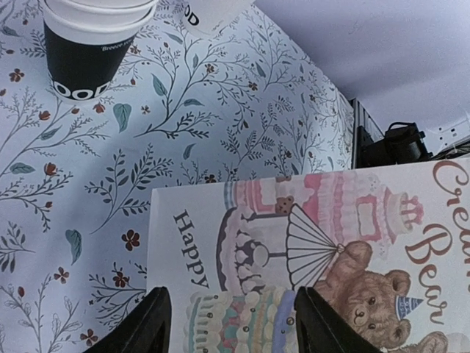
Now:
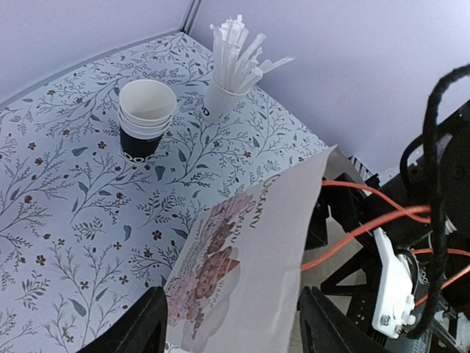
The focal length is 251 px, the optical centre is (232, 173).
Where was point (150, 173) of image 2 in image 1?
[106, 119]
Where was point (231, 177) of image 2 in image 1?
[238, 120]
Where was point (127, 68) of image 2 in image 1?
out of view
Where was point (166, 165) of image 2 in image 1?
[133, 102]
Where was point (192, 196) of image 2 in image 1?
[182, 156]
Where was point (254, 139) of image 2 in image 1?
[257, 65]
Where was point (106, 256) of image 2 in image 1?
[45, 300]
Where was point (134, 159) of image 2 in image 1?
[73, 94]
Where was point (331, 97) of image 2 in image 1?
[342, 26]
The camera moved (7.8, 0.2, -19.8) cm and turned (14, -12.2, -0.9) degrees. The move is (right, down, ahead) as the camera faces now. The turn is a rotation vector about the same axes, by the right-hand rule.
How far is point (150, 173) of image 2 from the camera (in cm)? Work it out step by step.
Same point in image 1: (106, 119)
Lens distortion: too large to triangulate
Depth by eye ≈ 44.3 cm
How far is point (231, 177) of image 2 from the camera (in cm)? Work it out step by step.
Same point in image 1: (238, 120)
Lens distortion: small
Without the rotation = (238, 120) rotated by (-14, 12.2, 0.9) degrees = (292, 182)
Disparity in x = 292 − 231 = 61 px
Pixels from centre = 292 − 232 = 60 px
Depth = (focal length × move right − pixels from centre × move ahead) / disparity = (251 × 7.8 − 60 × (-19.8)) / 61 = (1957.8 − (-1188)) / 61 = 3145.8 / 61 = 51.6 cm
